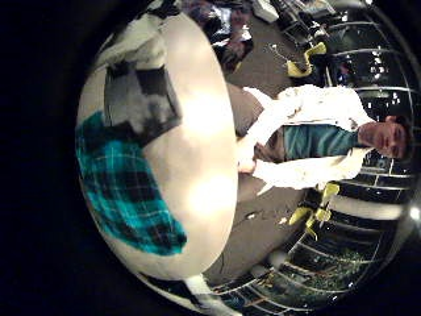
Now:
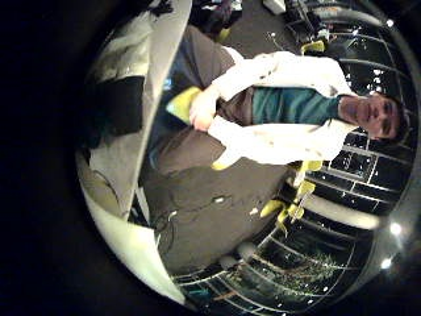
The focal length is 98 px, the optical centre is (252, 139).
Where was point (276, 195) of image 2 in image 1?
[303, 202]
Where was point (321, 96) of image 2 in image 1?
[344, 131]
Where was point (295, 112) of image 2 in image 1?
[323, 146]
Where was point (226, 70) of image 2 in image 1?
[258, 116]
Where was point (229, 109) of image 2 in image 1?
[264, 149]
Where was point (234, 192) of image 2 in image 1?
[264, 207]
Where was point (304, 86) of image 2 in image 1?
[328, 123]
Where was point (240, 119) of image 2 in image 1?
[274, 156]
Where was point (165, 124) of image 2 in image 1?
hidden
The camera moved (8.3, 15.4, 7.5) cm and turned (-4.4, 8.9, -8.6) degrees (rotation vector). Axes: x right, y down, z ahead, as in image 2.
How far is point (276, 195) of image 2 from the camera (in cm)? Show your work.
In image 1: (303, 202)
Lens distortion: too large to triangulate
Depth ≈ 234.4 cm
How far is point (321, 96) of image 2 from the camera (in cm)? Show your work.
In image 1: (344, 131)
Lens distortion: too large to triangulate
Depth ≈ 30.6 cm
